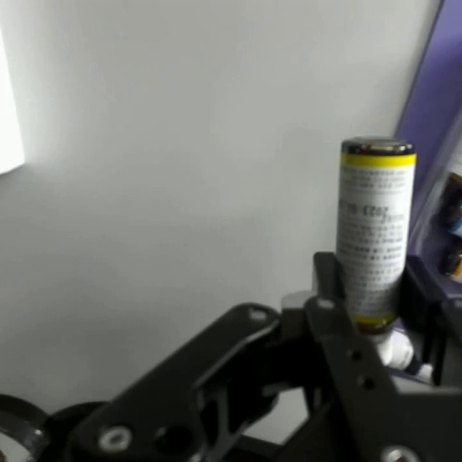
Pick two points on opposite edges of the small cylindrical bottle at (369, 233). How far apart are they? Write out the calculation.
Physical size ≈ 2.3 cm
Edges: (336, 231), (407, 237)
Apparent size = √((407 − 336)² + (237 − 231)²) = 71 px
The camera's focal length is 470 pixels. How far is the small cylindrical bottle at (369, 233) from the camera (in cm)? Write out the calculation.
Depth = focal length × physical size / apparent size = 470 × 2.3 / 71 = 15.2 cm
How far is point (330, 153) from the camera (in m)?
0.26
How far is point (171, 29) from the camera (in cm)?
24.8
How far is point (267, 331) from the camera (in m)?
0.12
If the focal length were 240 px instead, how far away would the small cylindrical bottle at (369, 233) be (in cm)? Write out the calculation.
Depth = focal length × physical size / apparent size = 240 × 2.3 / 71 = 7.8 cm
